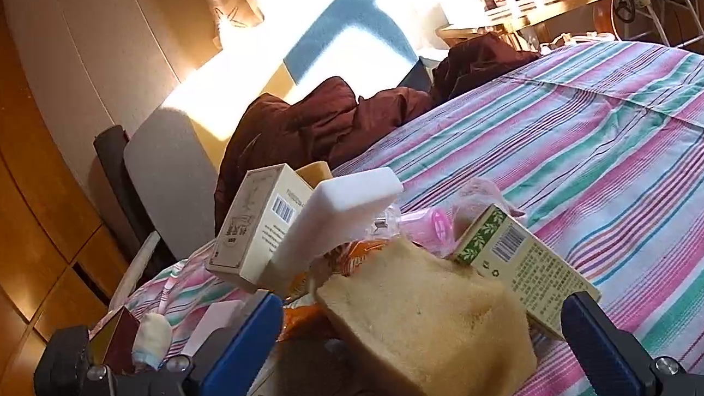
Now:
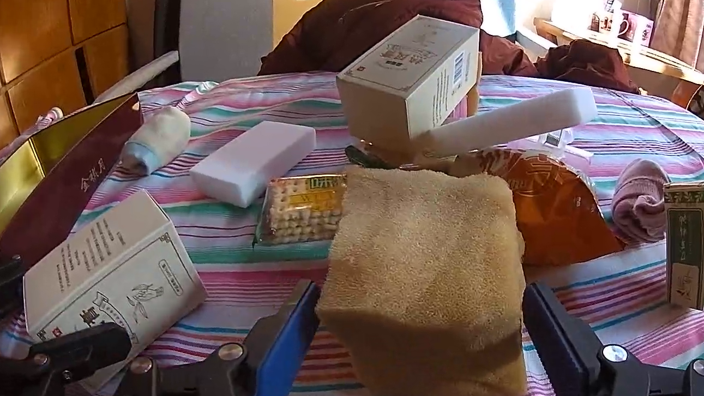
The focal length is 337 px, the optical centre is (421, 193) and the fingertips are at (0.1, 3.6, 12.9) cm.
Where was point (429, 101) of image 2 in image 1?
[265, 256]
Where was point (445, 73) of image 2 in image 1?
[266, 227]
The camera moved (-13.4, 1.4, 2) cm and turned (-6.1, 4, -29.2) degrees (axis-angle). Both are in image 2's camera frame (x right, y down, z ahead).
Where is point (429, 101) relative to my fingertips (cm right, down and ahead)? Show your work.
Same point in image 1: (265, 256)
Lens distortion: too large to triangulate
Estimated depth: about 19.3 cm
Right of the camera = (x - centre x) * depth / focal length = (429 - 421) * 19.3 / 337 = 0.5 cm
Down from the camera = (y - centre y) * depth / focal length = (101 - 193) * 19.3 / 337 = -5.3 cm
Offset = (right, down, depth) - fingertips = (0.5, -5.3, 19.3) - (0.1, 3.6, 12.9) = (0.4, -8.9, 6.4) cm
If I closed now, would that point be between the fingertips? no
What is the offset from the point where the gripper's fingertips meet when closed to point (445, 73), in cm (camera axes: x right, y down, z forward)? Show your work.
Same point in image 1: (266, 227)
Lens distortion: too large to triangulate
Estimated depth: about 19.7 cm
Right of the camera: about 1.4 cm
Down from the camera: about -7.4 cm
Offset = (right, down, depth) - fingertips = (1.4, -7.4, 19.7) - (0.1, 3.6, 12.9) = (1.3, -11.0, 6.8) cm
If I closed now, would that point be between the fingertips? no
